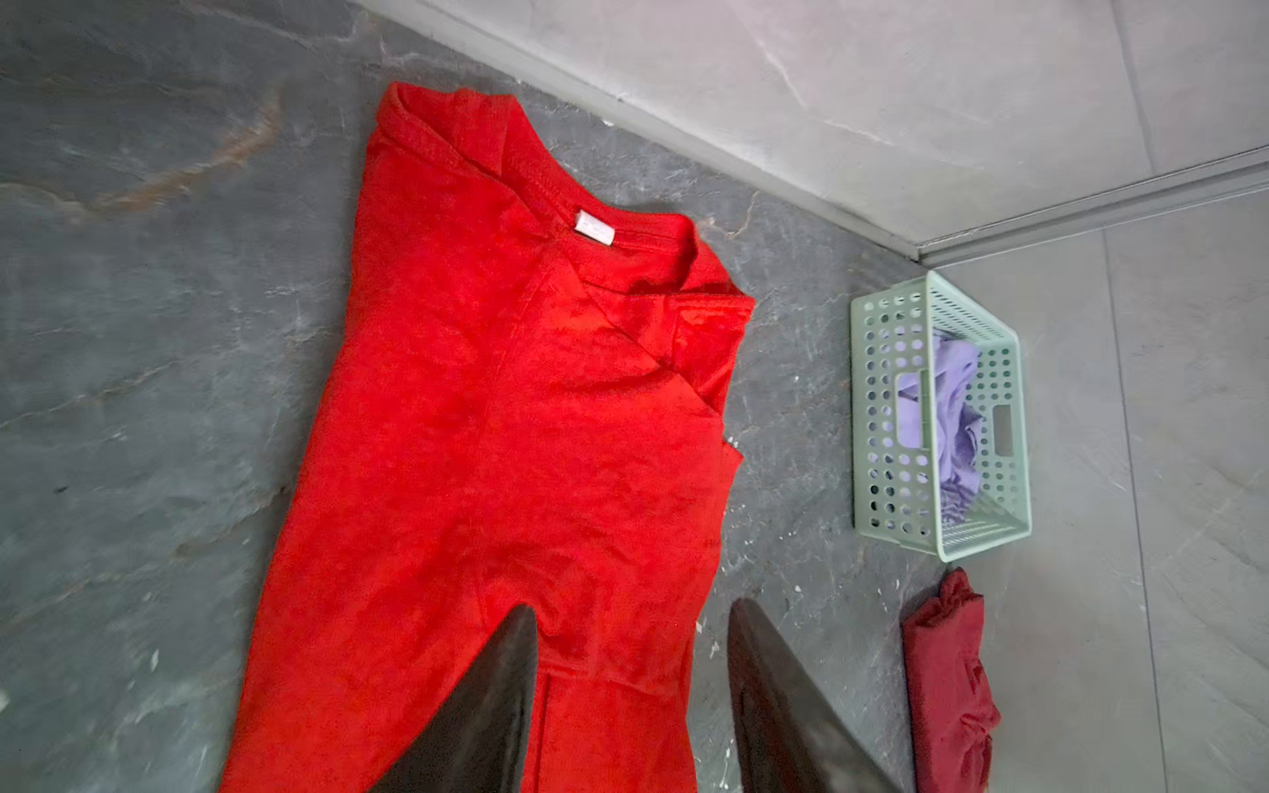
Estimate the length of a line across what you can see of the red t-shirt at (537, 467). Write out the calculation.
Real span ~ 25.9 cm
Endpoints: (311, 436), (727, 494)
Span in the image = sqrt((727 - 311)**2 + (494 - 436)**2) = 420 px
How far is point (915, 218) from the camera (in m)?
0.566
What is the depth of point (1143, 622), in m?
0.525
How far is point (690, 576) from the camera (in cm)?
30.7
